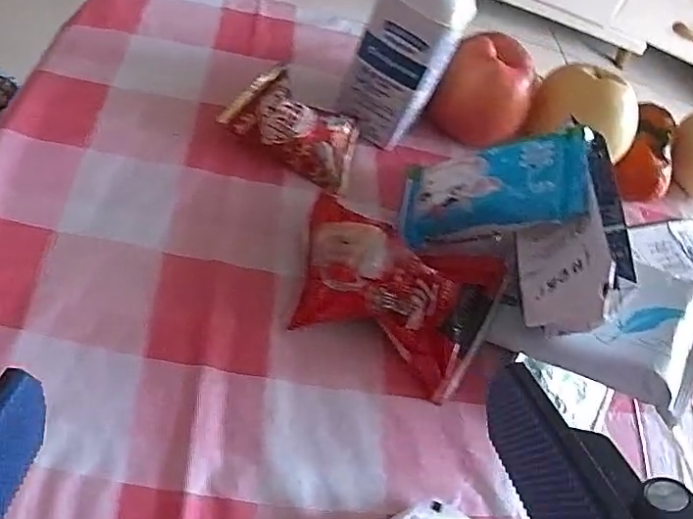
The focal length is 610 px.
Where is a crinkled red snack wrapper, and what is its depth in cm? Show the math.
Position in the image: (313, 140)
Edges: (244, 91), (352, 158)
Apparent span = √((352 - 244)² + (158 - 91)²) = 127 px
Physical span ≈ 7.3 cm
Distance = focal length · physical span / apparent span = 610 · 7.3 / 127 = 35.1 cm
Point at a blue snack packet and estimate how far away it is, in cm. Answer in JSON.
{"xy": [530, 179], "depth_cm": 28.0}
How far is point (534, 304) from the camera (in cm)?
25.6
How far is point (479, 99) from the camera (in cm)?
35.5
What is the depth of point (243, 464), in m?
0.230
